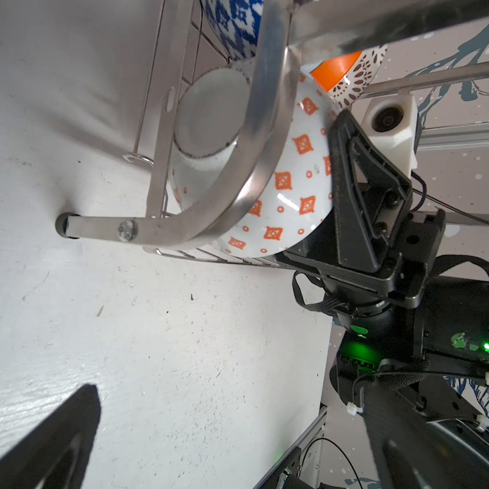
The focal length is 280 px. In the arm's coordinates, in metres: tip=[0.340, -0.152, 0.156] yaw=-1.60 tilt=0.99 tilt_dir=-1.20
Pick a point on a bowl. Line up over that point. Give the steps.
Bowl: at (293, 206)
Spot straight below the gripper: (44, 305)
Gap right in the image: about 0.055 m
Gap up in the image: about 0.060 m
Image right, in the arm's axes = (cos(yaw), sin(yaw)) = (cos(-1.60), sin(-1.60)) = (-0.029, -1.000)
Image up, in the arm's axes = (-sin(yaw), cos(yaw)) = (1.000, -0.029)
Move = gap right * image right + gap up * image up = 0.055 * (-0.029, -1.000) + 0.060 * (1.000, -0.029) = (0.058, -0.057) m
Target = tip + move = (0.340, -0.152) + (0.058, -0.057) = (0.398, -0.209) m
Distance to move = sqrt(0.058^2 + (-0.057)^2) = 0.081 m
Lined up before the move (within 0.02 m)? 0.081 >= 0.02, so no
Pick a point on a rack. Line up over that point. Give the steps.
Rack: at (306, 33)
Spot straight below the gripper: (44, 305)
Gap right in the image: about 0.018 m
Gap up in the image: about 0.111 m
Image right, in the arm's axes = (cos(yaw), sin(yaw)) = (cos(-1.60), sin(-1.60)) = (-0.029, -1.000)
Image up, in the arm's axes = (-sin(yaw), cos(yaw)) = (1.000, -0.029)
Move = gap right * image right + gap up * image up = 0.018 * (-0.029, -1.000) + 0.111 * (1.000, -0.029) = (0.110, -0.021) m
Target = tip + move = (0.340, -0.152) + (0.110, -0.021) = (0.450, -0.173) m
Distance to move = sqrt(0.110^2 + (-0.021)^2) = 0.112 m
Lined up before the move (within 0.02 m)? 0.112 >= 0.02, so no
